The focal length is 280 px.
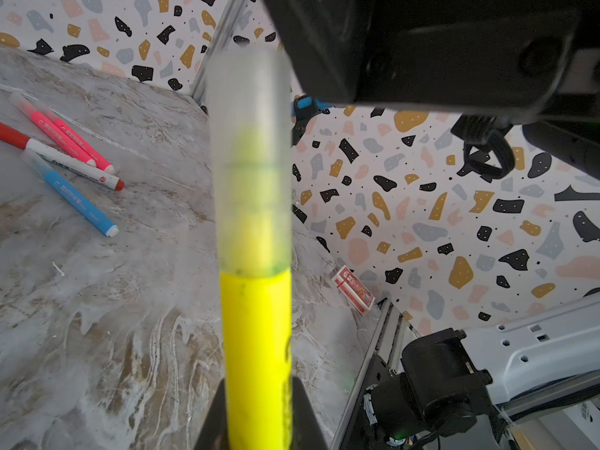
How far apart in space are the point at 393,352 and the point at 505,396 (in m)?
0.243

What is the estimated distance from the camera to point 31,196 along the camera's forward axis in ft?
0.874

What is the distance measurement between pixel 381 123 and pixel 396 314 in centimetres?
40.0

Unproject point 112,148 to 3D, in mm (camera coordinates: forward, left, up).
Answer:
(398, 288, 110)

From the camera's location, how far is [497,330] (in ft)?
1.101

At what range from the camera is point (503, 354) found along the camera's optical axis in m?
0.316

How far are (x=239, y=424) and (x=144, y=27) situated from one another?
748 millimetres

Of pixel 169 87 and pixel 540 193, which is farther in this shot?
pixel 169 87

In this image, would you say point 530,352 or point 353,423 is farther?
point 353,423

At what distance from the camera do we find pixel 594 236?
1.779 ft

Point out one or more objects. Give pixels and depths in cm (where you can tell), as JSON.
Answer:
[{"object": "clear frosted pen cap", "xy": [248, 162]}, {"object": "red card pack", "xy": [352, 289], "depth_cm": 56.4}, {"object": "yellow pen", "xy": [256, 343]}, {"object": "light blue pen", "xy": [78, 202], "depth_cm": 28.7}, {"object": "white pen", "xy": [66, 159], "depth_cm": 31.0}]

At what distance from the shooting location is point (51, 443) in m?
0.166

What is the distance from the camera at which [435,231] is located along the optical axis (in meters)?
0.633

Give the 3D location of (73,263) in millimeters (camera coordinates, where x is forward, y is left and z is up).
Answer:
(251, 226, -35)

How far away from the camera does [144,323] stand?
0.857 feet

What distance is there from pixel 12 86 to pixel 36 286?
314mm

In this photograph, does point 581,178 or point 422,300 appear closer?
point 581,178

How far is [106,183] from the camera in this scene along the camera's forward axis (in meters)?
0.336
